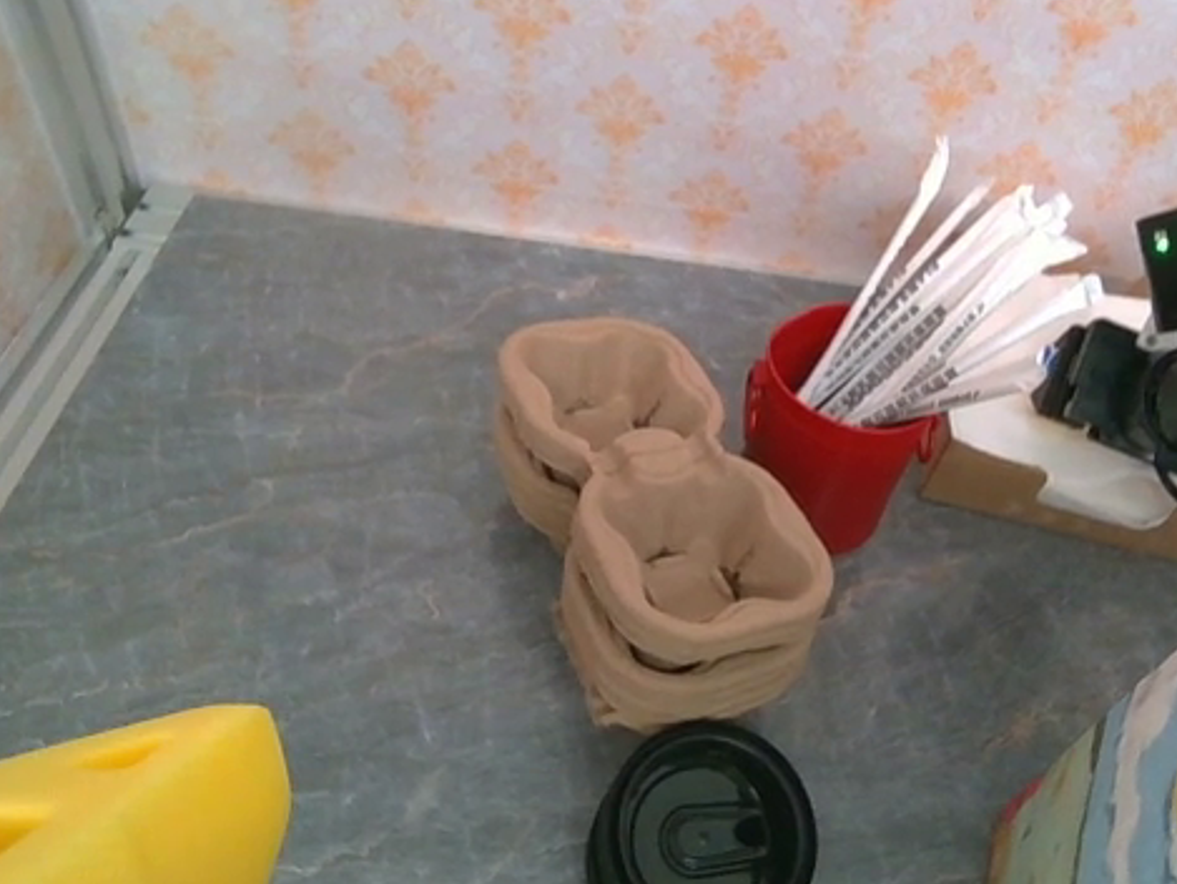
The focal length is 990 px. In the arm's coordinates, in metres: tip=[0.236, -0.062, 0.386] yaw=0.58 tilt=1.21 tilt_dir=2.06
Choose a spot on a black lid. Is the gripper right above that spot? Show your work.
Black lid: pixel (706, 845)
Going straight down, the gripper lands: below the picture
Offset right in the picture ≈ 0.058 m
Offset up in the picture ≈ 0.104 m
Picture right, in the arm's axes = (cos(yaw), sin(yaw)) = (cos(0.58), sin(0.58)) = (0.836, 0.548)
Picture up, in the arm's axes = (-sin(yaw), cos(yaw)) = (-0.548, 0.836)
Move = offset right × picture right + offset up × picture up = 0.058 × (0.836, 0.548) + 0.104 × (-0.548, 0.836) = (-0.009, 0.119) m
Goal = tip + move = (0.236, -0.062) + (-0.009, 0.119) = (0.227, 0.057) m
Distance to move = √((-0.009)² + 0.119²) = 0.119 m
Lined up (within 0.02 m)? 0.119 ≥ 0.02, so no
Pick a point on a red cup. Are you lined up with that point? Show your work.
Red cup: pixel (839, 468)
Going straight down, the gripper lands: below the picture
Offset right in the picture ≈ 0.119 m
Offset up in the picture ≈ 0.283 m
Picture right, in the arm's axes = (cos(yaw), sin(yaw)) = (cos(0.58), sin(0.58)) = (0.836, 0.548)
Picture up, in the arm's axes = (-sin(yaw), cos(yaw)) = (-0.548, 0.836)
Move = offset right × picture right + offset up × picture up = 0.119 × (0.836, 0.548) + 0.283 × (-0.548, 0.836) = (-0.056, 0.302) m
Goal = tip + move = (0.236, -0.062) + (-0.056, 0.302) = (0.180, 0.240) m
Distance to move = √((-0.056)² + 0.302²) = 0.307 m
Lined up (within 0.02 m)? 0.307 ≥ 0.02, so no
